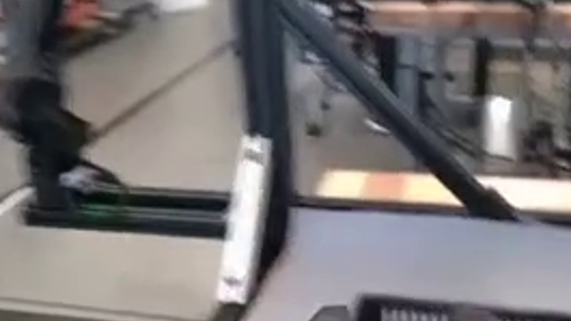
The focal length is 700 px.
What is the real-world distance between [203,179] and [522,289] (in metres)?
2.36

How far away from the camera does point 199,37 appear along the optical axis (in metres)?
5.12

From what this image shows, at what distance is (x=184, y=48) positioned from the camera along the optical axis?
4.87m

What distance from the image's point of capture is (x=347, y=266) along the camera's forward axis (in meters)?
0.59

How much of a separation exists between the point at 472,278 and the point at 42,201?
17.16 inches

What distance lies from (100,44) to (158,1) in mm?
604

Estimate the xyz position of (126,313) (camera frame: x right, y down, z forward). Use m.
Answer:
(-0.450, 0.436, 1.983)

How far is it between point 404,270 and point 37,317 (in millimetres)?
1667

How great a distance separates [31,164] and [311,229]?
29.2 cm

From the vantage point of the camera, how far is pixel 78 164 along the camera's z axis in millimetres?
732

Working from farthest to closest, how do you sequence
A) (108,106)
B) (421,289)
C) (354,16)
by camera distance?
1. (108,106)
2. (354,16)
3. (421,289)

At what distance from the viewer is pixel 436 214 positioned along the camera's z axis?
0.65 m

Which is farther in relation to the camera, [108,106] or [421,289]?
[108,106]

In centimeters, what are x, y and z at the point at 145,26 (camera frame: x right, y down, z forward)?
(-104.7, -99.4, 548.0)

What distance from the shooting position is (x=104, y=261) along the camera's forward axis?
2.27 meters

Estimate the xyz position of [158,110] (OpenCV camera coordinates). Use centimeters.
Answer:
(-64.9, -24.7, 370.1)

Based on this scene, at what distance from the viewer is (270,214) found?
2.070 feet

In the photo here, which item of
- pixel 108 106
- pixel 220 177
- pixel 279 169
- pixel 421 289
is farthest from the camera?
pixel 108 106

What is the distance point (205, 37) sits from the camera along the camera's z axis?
16.753 feet

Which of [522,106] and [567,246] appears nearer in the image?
[567,246]

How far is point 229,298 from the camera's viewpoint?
22.41 inches

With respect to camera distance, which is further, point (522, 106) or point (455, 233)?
point (522, 106)

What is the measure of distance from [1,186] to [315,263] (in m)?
2.68
